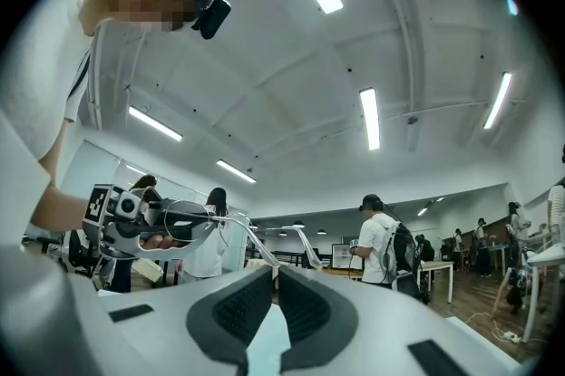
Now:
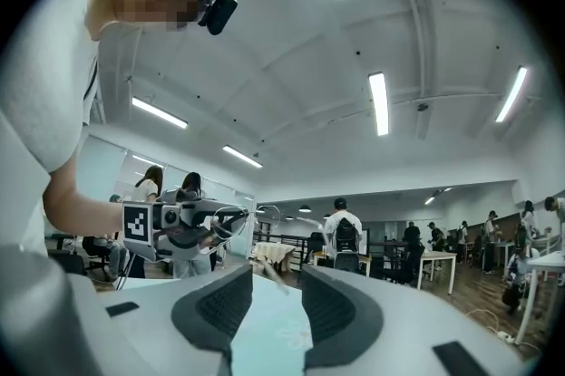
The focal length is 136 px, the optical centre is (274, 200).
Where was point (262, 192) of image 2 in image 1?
[256, 208]
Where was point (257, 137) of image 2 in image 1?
[251, 152]
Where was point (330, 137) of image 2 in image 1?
[322, 153]
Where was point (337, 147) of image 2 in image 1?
[330, 162]
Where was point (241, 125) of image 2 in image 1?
[236, 140]
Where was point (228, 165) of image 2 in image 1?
[221, 179]
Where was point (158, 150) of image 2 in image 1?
[151, 161]
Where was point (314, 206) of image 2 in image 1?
[307, 221]
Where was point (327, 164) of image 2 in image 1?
[320, 179]
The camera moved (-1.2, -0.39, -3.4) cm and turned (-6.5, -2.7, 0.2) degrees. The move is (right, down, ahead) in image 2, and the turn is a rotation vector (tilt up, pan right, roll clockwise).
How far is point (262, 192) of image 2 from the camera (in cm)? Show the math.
In image 1: (256, 208)
Lens distortion: small
With the camera's turn undone = (256, 208) rotated by (6.5, 2.7, -0.2) degrees = (262, 193)
Shift in y = 193 − 192 = 1 px, too small to triangulate
Depth by eye ≈ 581.1 cm
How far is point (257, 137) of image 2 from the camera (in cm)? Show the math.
In image 1: (251, 152)
Lens distortion: small
With the camera's turn undone = (251, 152) rotated by (6.5, 2.7, -0.2) degrees = (256, 134)
Shift in y = 134 − 137 = -3 px, too small to triangulate
Depth by eye ≈ 401.1 cm
